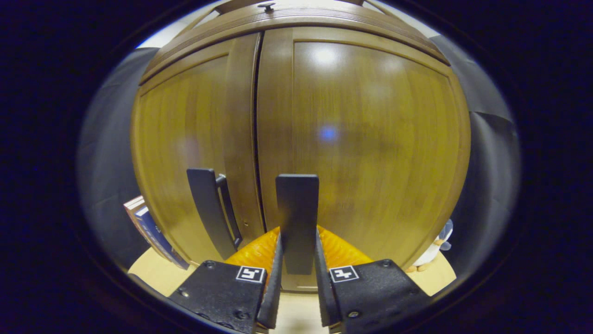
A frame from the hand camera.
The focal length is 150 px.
(1) what depth is the surface at x=171, y=191 at
Solution: about 15.5 centimetres
(2) Depth of the surface at x=381, y=183 from the viewer?
Solution: about 13.2 centimetres
(3) How far would I have to move to get from the surface at x=368, y=216 to the surface at x=171, y=191 in a straight line?
Solution: about 26.2 centimetres
